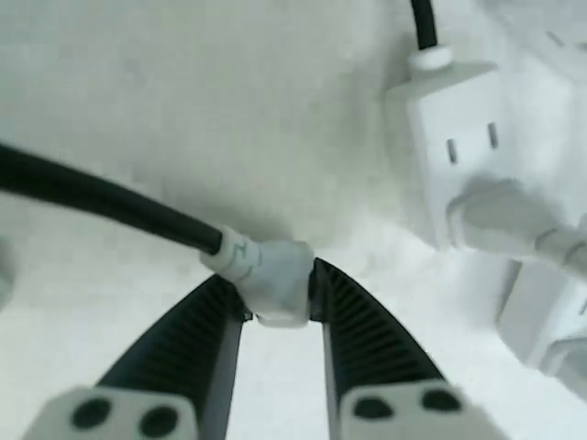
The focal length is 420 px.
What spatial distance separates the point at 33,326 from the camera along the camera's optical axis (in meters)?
0.12

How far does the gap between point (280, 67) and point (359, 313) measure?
7.1 cm

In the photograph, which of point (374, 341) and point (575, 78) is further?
point (575, 78)

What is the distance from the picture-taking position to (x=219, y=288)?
114 mm

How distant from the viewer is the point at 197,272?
130 millimetres

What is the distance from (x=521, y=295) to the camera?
5.78 inches

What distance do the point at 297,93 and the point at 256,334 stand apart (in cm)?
7.9

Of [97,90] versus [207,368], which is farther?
[97,90]

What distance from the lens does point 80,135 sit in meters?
0.11

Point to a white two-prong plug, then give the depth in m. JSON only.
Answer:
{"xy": [268, 273], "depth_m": 0.113}

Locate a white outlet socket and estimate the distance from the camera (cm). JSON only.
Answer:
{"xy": [449, 156], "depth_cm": 12.4}

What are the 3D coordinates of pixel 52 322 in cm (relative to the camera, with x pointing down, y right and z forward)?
(3.2, -7.0, 12.5)

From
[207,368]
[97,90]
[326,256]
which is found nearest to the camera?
[207,368]

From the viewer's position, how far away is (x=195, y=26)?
111 millimetres

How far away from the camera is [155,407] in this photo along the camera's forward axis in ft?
0.24

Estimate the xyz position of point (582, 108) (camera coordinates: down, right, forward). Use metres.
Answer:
(-0.036, 0.101, 0.142)

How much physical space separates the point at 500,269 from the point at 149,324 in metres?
0.12

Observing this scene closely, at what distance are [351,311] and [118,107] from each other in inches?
3.21

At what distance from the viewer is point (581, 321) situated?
0.14 m
